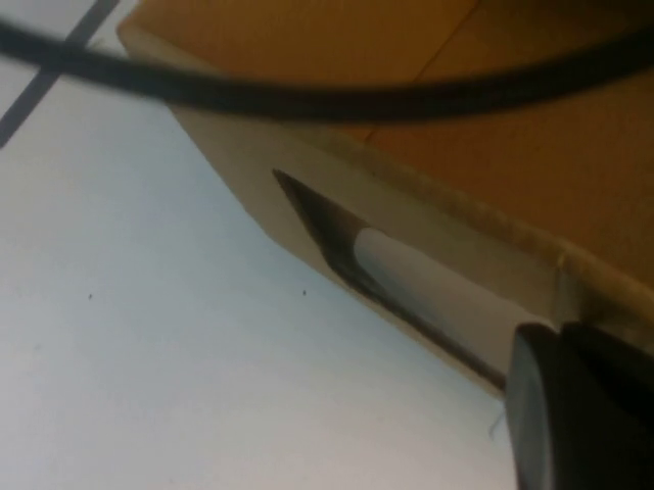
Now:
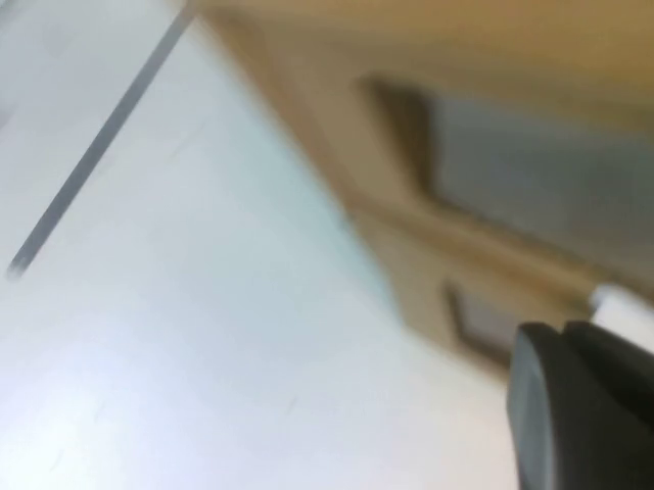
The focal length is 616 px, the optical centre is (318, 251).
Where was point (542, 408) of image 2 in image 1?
on the gripper
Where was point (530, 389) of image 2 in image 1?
on the gripper
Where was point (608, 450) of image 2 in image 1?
on the gripper
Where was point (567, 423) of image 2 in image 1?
on the gripper
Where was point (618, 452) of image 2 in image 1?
on the gripper
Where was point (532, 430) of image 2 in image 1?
on the gripper
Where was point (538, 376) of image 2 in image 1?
on the gripper
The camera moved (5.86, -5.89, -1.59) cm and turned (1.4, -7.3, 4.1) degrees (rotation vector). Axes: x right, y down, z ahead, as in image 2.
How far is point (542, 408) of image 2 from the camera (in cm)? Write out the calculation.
Match in image 1: it moves with the camera, so can't triangulate
Estimated depth ≈ 9.6 cm
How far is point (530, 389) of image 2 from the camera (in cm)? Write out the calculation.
Match in image 1: it moves with the camera, so can't triangulate
Estimated depth ≈ 10.5 cm
